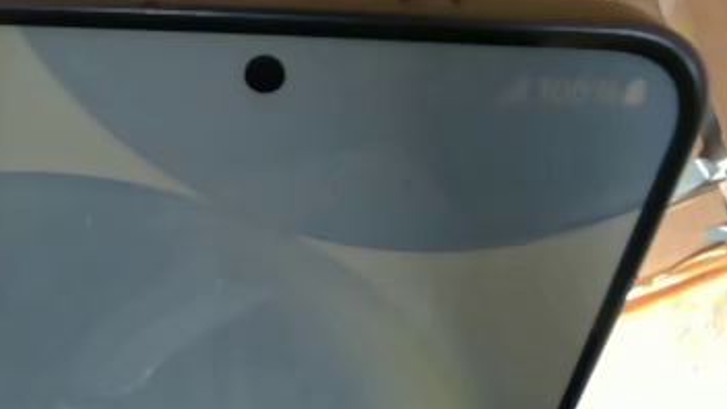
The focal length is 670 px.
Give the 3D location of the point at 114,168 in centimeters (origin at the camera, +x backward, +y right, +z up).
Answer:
(-6.1, -2.4, 0.3)

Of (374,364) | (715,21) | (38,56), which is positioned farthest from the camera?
(715,21)

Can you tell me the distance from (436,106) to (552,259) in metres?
0.021

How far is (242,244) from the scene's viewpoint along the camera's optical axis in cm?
6.7

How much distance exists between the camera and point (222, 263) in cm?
6.8

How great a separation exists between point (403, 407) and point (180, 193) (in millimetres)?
38

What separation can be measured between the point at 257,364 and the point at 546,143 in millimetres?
38

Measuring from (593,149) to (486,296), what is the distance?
0.018 meters

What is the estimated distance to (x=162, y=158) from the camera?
0.202 ft

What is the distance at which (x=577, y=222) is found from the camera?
0.070 meters

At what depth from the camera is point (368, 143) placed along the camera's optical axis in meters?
0.063

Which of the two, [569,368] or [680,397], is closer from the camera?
[569,368]

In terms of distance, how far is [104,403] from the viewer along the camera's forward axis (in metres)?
0.075

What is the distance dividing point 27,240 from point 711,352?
123.6 centimetres

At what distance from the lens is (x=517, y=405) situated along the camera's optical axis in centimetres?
8.2

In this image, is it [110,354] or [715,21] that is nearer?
[110,354]

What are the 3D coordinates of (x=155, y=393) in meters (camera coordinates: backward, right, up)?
(-0.075, -0.024, -0.022)

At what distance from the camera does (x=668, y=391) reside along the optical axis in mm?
1164

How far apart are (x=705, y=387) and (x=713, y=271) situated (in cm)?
21.4

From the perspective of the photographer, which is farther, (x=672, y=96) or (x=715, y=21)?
(x=715, y=21)

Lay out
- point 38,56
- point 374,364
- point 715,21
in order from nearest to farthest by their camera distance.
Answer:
1. point 38,56
2. point 374,364
3. point 715,21

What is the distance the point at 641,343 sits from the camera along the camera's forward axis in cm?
112.6

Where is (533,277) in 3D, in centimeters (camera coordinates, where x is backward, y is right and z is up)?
(-7.3, 1.7, -0.8)
